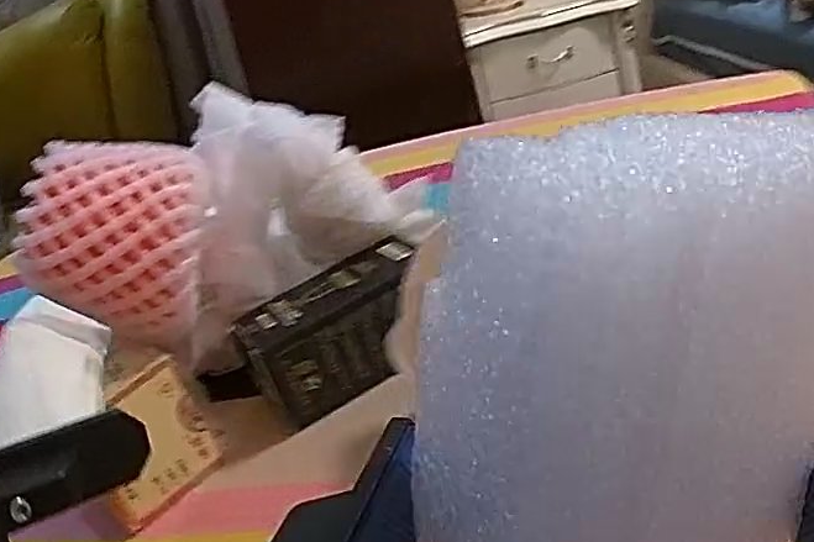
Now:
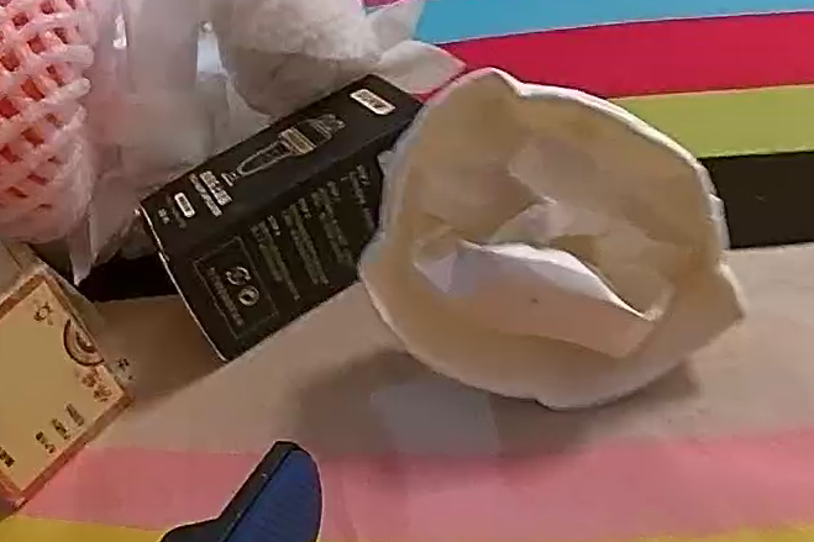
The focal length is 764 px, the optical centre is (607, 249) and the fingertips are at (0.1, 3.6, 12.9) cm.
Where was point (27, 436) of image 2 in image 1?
[148, 479]
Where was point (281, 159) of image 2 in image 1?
[333, 290]
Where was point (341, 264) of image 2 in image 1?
[378, 363]
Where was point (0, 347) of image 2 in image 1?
[135, 410]
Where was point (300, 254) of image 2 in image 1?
[349, 354]
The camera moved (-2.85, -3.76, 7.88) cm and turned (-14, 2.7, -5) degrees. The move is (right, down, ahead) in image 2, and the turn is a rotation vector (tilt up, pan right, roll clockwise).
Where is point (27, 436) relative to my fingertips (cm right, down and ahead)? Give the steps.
Match in image 1: (148, 479)
Lens distortion: large, but it has little effect on this depth
With the camera's turn undone = (148, 479) rotated by (14, -2.7, 5) degrees = (105, 248)
Shift in y = 248 - 436 = -188 px
Pixels from centre = 248 - 249 = -1 px
Depth = (focal length * move down - pixels from centre * move ahead) / shift = (764 * (-3.76) - (-1) * 7.88) / (-188) = (-2872.64 - (-7.88)) / (-188) = -2864.76 / (-188) = 15.2 cm
Right of the camera ≈ -15.1 cm
Down from the camera ≈ 4.9 cm
Offset = (right, down, depth) - fingertips = (-15.1, 4.9, 15.2) - (0.1, 3.6, 12.9) = (-15.2, 1.3, 2.3) cm
If I closed now, would that point be between the fingertips? no
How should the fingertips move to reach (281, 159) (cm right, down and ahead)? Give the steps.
Match in image 1: (333, 290)
Lens distortion: too large to triangulate
Depth by eye ≈ 18.8 cm
Right of the camera ≈ -8.6 cm
Down from the camera ≈ -2.4 cm
Offset = (right, down, depth) - fingertips = (-8.6, -2.4, 18.8) - (0.1, 3.6, 12.9) = (-8.7, -6.0, 5.9) cm
If I closed now, would that point be between the fingertips? no
